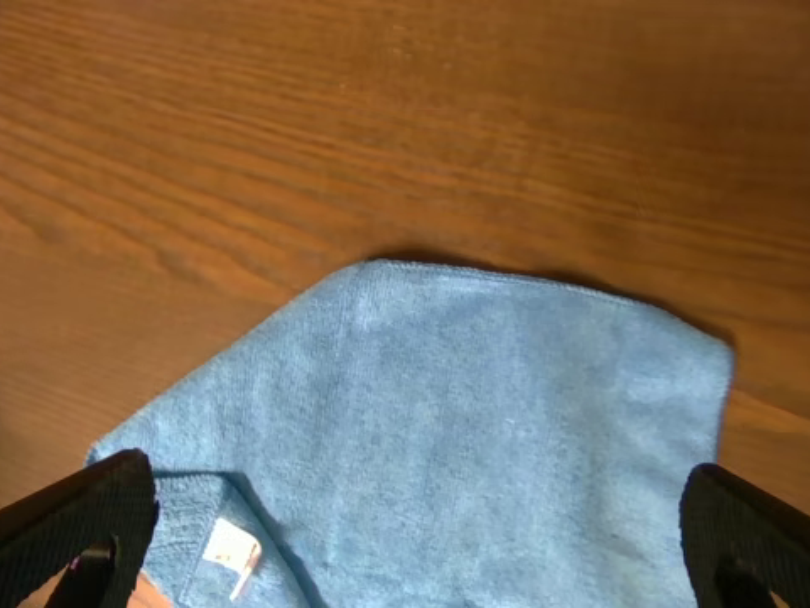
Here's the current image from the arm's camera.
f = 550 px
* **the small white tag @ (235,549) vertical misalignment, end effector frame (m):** 0.145 down
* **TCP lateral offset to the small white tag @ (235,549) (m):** 0.087 left
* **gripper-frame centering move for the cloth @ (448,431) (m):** 0.015 right, 0.091 down
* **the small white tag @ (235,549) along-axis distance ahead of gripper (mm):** 115
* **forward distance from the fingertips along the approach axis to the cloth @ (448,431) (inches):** 5.4
